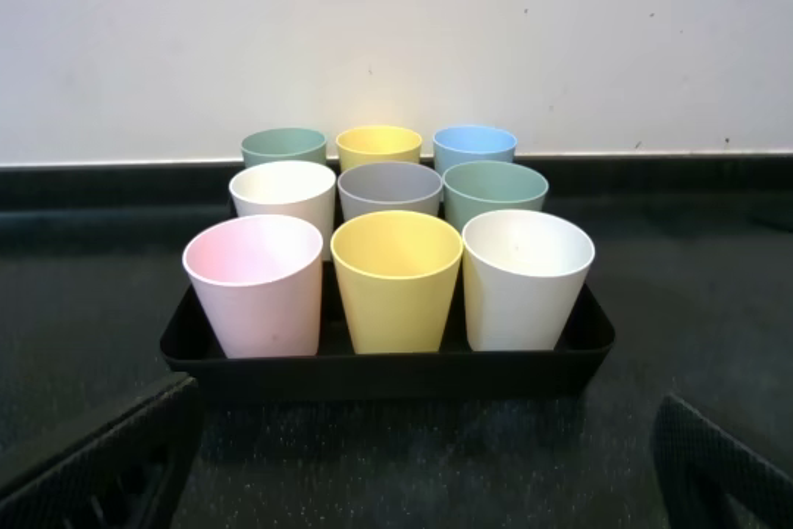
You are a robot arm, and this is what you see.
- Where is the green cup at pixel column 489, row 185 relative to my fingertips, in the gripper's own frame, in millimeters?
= right: 52; down: 44; forward: 319
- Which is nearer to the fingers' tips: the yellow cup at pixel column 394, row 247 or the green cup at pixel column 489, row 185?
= yellow cup
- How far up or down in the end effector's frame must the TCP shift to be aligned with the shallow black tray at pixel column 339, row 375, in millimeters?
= down: 107
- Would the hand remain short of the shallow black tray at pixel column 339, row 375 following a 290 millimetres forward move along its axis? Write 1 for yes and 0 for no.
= 0
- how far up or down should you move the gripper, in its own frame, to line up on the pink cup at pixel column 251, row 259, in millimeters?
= down: 57
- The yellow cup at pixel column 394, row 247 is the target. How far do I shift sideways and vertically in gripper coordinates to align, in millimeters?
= left: 19; down: 56
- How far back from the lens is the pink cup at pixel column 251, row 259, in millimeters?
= 301
